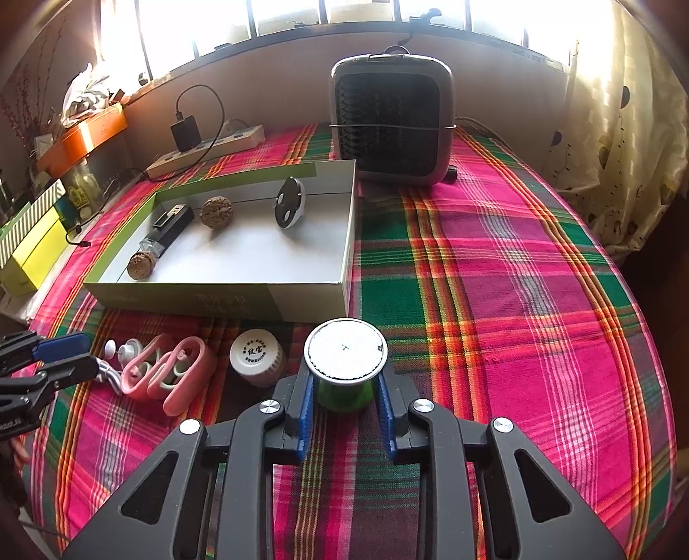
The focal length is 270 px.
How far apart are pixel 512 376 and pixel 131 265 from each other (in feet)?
0.949

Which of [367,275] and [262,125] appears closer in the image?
[367,275]

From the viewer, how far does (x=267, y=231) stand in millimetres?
213

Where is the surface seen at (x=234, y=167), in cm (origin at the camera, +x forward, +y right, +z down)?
(33.9, -16.0, -18.0)

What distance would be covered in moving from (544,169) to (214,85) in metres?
0.773

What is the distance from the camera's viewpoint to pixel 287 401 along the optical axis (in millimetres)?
82

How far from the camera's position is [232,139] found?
1.249ft

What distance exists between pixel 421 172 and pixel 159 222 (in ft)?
0.853

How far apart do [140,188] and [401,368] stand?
559 mm

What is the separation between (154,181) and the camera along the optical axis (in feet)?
1.288

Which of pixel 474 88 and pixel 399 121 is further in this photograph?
pixel 474 88

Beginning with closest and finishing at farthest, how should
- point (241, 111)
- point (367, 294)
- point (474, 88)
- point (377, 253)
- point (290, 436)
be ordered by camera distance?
point (290, 436) → point (367, 294) → point (377, 253) → point (474, 88) → point (241, 111)

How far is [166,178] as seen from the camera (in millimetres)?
377

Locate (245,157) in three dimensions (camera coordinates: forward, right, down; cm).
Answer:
(36.0, -15.2, -20.7)

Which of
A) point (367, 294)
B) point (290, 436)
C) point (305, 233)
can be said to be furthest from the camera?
point (305, 233)

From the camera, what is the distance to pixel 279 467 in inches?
3.97

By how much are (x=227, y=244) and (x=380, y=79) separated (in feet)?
0.636

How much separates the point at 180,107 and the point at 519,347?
0.689 m

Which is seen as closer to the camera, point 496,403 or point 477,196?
point 496,403

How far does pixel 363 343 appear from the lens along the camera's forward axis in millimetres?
106

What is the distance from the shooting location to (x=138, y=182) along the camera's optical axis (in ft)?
1.413

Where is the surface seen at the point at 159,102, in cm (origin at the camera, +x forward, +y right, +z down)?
(37.8, -41.4, -42.2)

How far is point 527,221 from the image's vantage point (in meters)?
0.200
